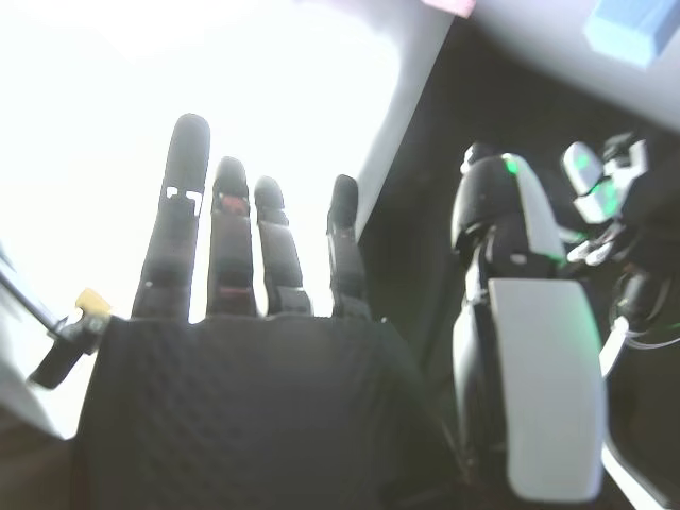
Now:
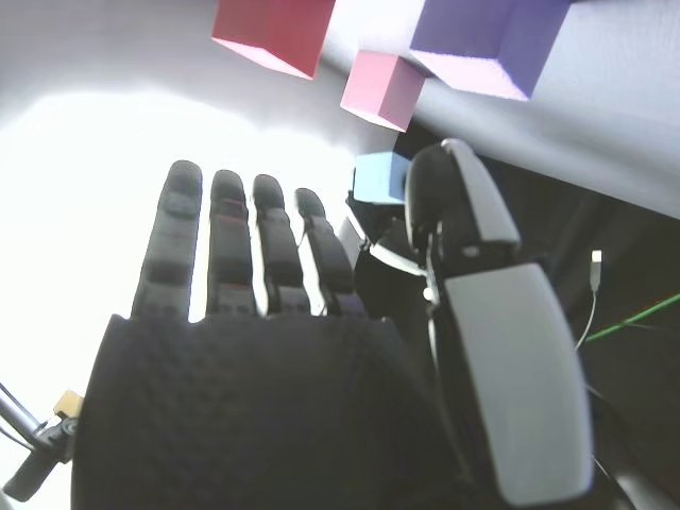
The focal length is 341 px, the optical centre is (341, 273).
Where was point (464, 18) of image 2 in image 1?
out of view
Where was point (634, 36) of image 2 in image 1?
out of view
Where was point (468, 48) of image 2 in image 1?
out of view
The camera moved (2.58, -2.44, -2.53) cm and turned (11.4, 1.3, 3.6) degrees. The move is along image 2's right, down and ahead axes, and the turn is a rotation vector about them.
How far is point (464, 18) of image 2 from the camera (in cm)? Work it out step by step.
Match in image 1: out of view, so can't triangulate
Depth by eye ~ 13.4 cm
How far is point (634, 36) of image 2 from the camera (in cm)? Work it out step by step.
Match in image 1: out of view, so can't triangulate
Depth by eye ~ 15.3 cm
